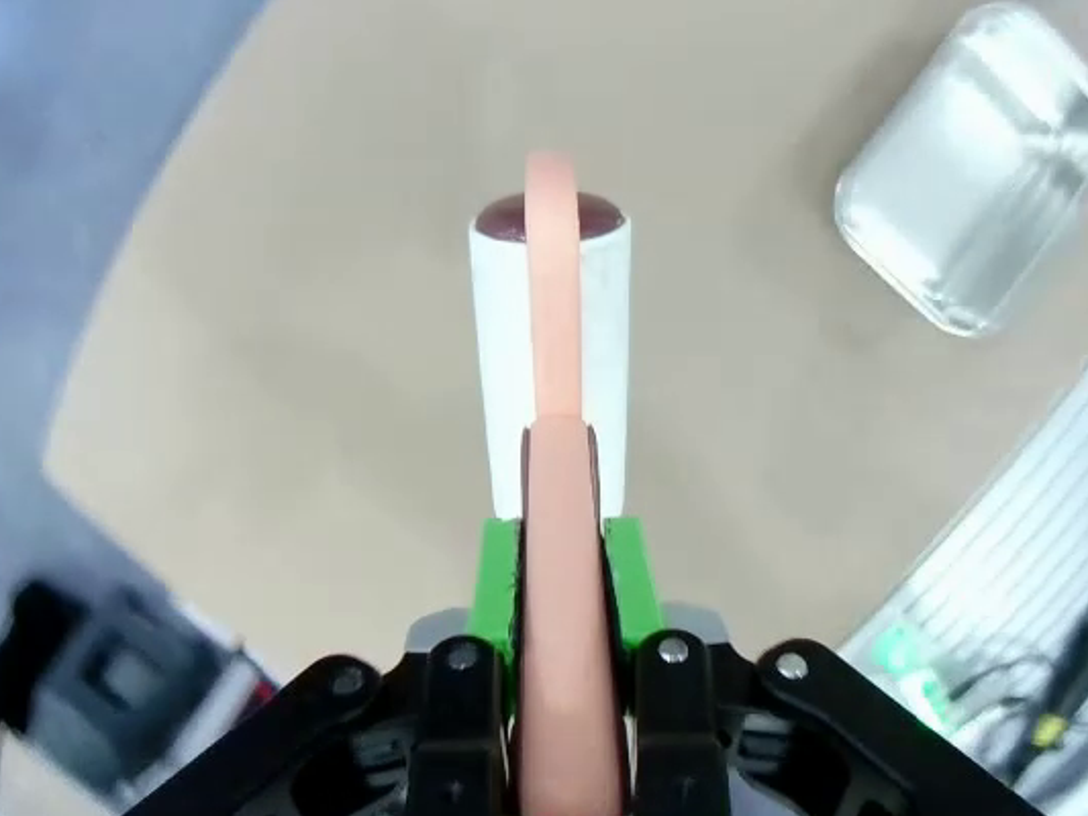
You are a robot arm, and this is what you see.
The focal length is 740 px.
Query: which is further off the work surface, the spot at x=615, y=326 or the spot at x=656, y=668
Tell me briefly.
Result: It's the spot at x=656, y=668.
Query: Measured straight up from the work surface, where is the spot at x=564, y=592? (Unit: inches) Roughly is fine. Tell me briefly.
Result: Its height is 13 inches.
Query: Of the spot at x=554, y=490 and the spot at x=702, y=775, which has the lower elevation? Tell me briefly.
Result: The spot at x=554, y=490 is lower.
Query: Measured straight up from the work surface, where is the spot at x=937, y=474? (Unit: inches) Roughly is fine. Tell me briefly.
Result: Its height is 0 inches.
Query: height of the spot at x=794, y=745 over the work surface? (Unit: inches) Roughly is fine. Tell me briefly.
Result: It's 15 inches up.
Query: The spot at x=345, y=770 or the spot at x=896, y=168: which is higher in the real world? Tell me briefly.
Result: The spot at x=345, y=770 is higher.
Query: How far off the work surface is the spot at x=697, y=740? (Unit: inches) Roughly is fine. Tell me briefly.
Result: It's 15 inches up.
